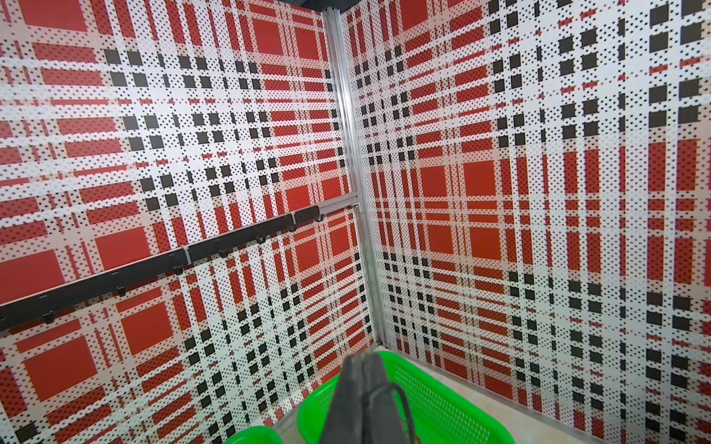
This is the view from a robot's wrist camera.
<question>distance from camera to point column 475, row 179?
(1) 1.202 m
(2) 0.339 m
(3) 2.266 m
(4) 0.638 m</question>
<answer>4</answer>
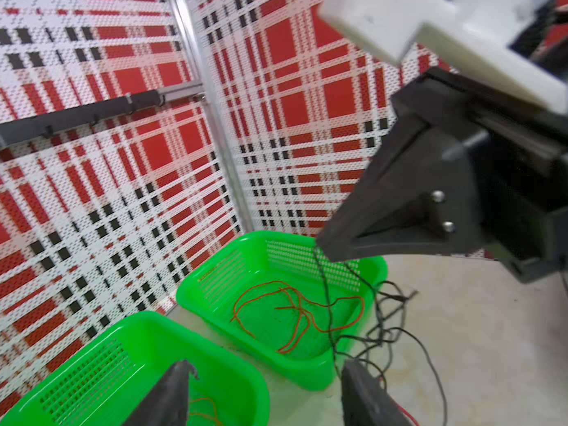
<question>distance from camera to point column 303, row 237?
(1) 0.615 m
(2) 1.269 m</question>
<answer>1</answer>
